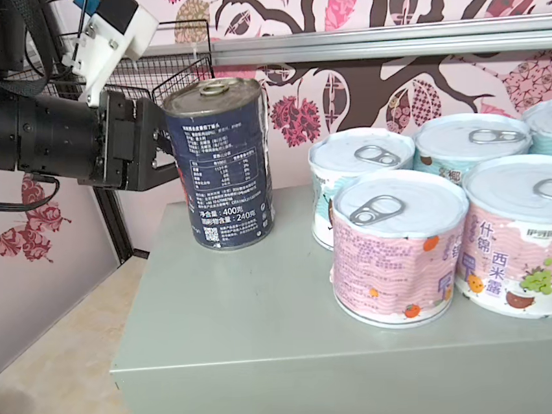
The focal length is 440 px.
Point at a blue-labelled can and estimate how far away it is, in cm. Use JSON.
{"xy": [215, 113], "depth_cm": 30.0}
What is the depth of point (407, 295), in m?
0.249
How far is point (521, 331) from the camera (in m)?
0.246
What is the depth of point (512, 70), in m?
0.521
